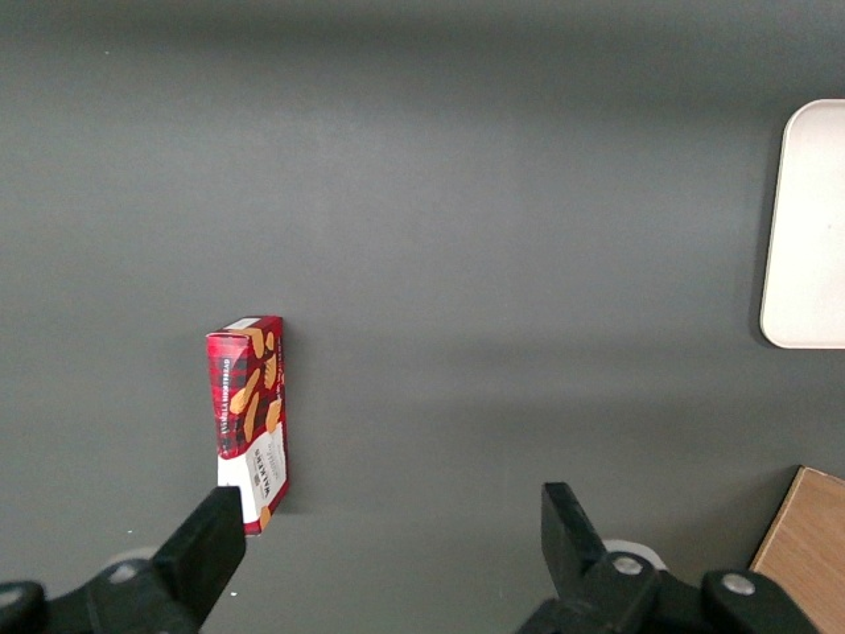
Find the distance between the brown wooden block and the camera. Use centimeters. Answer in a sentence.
The depth is 55.0 cm.

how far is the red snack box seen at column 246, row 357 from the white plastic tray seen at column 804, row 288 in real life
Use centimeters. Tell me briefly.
approx 58.9 cm

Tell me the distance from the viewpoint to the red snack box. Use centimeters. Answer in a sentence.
I'd say 46.8 cm.

